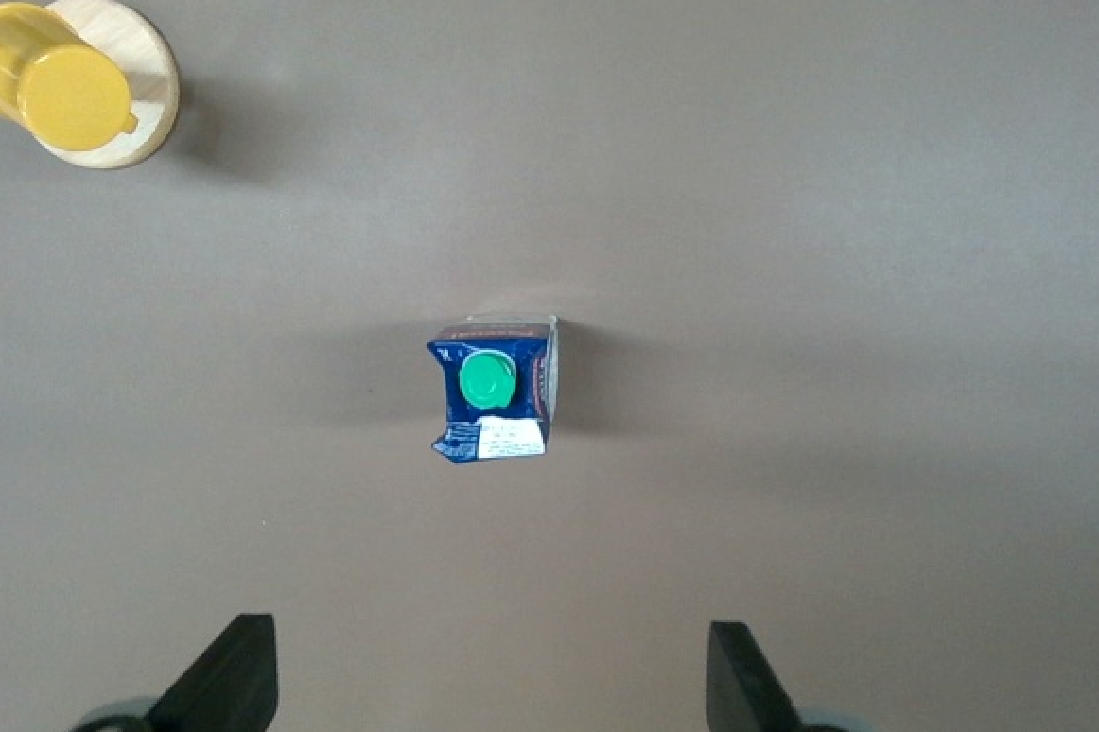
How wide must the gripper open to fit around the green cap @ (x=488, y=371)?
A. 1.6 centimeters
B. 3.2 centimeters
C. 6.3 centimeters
B
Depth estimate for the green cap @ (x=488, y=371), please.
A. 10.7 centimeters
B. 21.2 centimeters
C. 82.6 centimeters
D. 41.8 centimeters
D
